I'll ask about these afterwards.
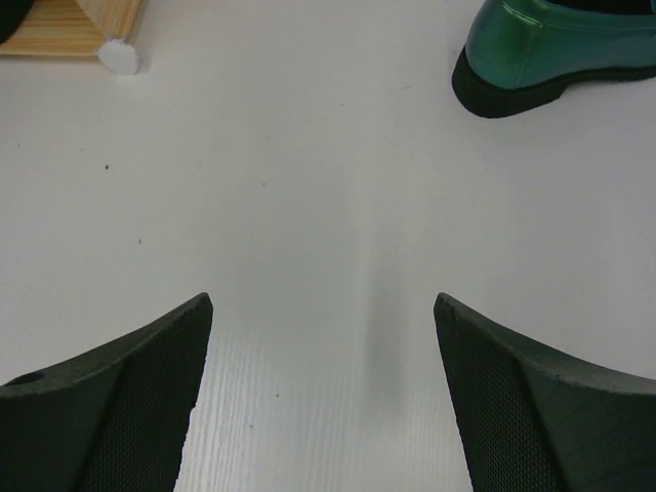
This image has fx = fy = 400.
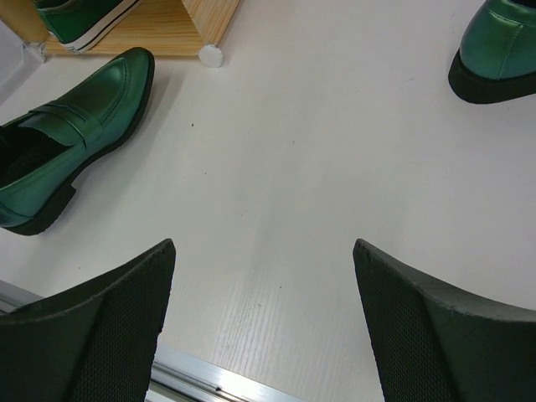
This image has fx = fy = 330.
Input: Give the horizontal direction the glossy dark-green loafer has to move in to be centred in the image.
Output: right
